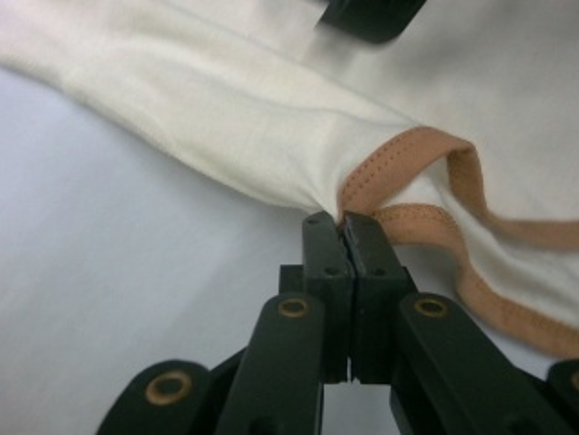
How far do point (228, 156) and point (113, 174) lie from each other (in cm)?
5.6

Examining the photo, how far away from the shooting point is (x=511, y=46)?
148 millimetres

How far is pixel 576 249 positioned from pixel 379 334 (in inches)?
3.30

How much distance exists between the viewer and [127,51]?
0.427ft

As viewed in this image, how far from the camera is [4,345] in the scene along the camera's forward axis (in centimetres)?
12.4

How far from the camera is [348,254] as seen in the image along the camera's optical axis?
0.087 metres

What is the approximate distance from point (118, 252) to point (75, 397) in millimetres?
45

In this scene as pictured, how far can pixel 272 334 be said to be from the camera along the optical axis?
0.199ft

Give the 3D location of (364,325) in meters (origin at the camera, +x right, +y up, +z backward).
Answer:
(0.014, -0.021, -0.075)

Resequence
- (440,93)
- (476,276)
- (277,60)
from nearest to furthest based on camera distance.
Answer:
1. (476,276)
2. (277,60)
3. (440,93)

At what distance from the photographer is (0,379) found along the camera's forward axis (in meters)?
0.121

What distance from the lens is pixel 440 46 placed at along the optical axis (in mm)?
149

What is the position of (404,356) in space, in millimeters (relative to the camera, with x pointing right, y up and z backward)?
(20, -24, -68)

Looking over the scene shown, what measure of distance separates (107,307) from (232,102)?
0.075 m

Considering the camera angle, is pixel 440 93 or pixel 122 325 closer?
pixel 122 325

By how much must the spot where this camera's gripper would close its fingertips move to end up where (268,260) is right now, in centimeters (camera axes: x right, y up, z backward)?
(-2.1, -0.7, -1.7)

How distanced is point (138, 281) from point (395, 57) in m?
0.123

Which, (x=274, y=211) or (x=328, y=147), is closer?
(x=328, y=147)

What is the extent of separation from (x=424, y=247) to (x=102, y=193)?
0.108m

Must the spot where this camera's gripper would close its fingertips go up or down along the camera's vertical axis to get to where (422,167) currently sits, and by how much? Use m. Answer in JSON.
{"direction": "up", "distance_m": 0.019}

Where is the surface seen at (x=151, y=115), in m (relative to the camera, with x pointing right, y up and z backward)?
(-0.042, 0.031, -0.120)

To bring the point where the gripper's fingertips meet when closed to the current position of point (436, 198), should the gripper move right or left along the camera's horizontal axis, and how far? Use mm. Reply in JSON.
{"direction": "right", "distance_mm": 23}

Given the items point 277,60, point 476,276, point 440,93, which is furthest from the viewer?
point 440,93

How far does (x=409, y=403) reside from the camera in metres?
0.066

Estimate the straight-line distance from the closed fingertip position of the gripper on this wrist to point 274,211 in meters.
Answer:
0.028

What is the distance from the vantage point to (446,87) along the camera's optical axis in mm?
145

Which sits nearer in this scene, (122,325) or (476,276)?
(476,276)
